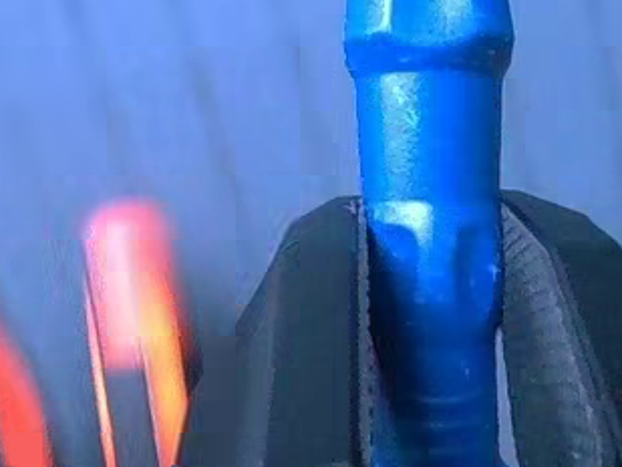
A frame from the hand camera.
Estimate the camera's range to point [256, 323]. (Unit: millimetres)
Answer: 76
distance camera the blue screwdriver seen at [425, 166]
(Unit: millimetres)
Answer: 90
What's the distance from my viewpoint to point [133, 43], in millimetres?
Answer: 207
